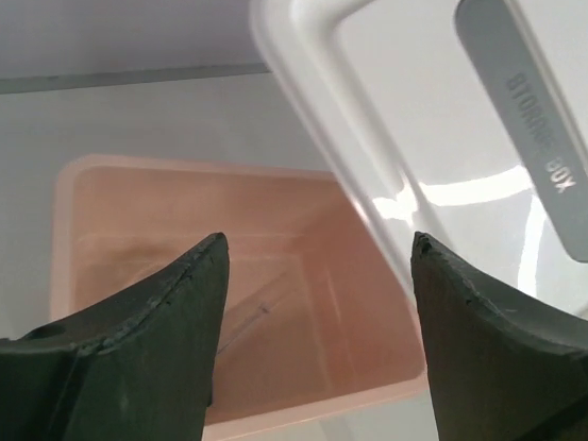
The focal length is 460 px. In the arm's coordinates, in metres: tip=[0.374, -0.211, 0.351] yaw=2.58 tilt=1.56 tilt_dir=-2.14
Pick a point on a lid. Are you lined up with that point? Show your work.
Lid: at (509, 90)
Going straight down, the gripper lands at: (138, 433)
Gap right in the image ~ 0.101 m
Gap up in the image ~ 0.111 m
Image right, in the arm's axes = (cos(yaw), sin(yaw)) = (cos(2.58), sin(2.58)) = (-0.846, 0.533)
Image up, in the arm's axes = (-sin(yaw), cos(yaw)) = (-0.533, -0.846)
Move = gap right * image right + gap up * image up = 0.101 * (-0.846, 0.533) + 0.111 * (-0.533, -0.846) = (-0.145, -0.040) m
New position = tip + move = (0.374, -0.211) + (-0.145, -0.040) = (0.229, -0.251) m
Distance to move = sqrt((-0.145)**2 + (-0.040)**2) = 0.150 m
Lined up (within 0.02 m)? 0.150 >= 0.02, so no
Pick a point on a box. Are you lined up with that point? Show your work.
Box: at (116, 207)
Going straight down, the gripper lands at: (138, 433)
Gap right in the image ~ -0.071 m
Gap up in the image ~ 0.150 m
Image right, in the arm's axes = (cos(yaw), sin(yaw)) = (cos(2.58), sin(2.58)) = (-0.846, 0.533)
Image up, in the arm's axes = (-sin(yaw), cos(yaw)) = (-0.533, -0.846)
Move = gap right * image right + gap up * image up = -0.071 * (-0.846, 0.533) + 0.150 * (-0.533, -0.846) = (-0.020, -0.165) m
New position = tip + move = (0.374, -0.211) + (-0.020, -0.165) = (0.354, -0.376) m
Distance to move = sqrt((-0.020)**2 + (-0.165)**2) = 0.166 m
Lined up (within 0.02 m)? 0.166 >= 0.02, so no
